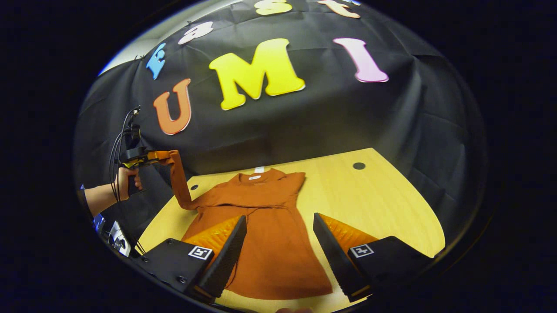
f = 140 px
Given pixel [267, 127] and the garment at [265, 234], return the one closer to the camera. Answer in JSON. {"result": "garment at [265, 234]"}
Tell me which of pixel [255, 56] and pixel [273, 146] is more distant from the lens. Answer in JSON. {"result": "pixel [273, 146]"}
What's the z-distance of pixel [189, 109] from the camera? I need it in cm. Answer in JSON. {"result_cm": 53.9}
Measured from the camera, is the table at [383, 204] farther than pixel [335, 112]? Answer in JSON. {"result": false}
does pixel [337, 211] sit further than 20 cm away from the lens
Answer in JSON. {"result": true}
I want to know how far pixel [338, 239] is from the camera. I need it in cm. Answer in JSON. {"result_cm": 8.7}
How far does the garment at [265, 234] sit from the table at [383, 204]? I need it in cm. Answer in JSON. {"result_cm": 35.7}
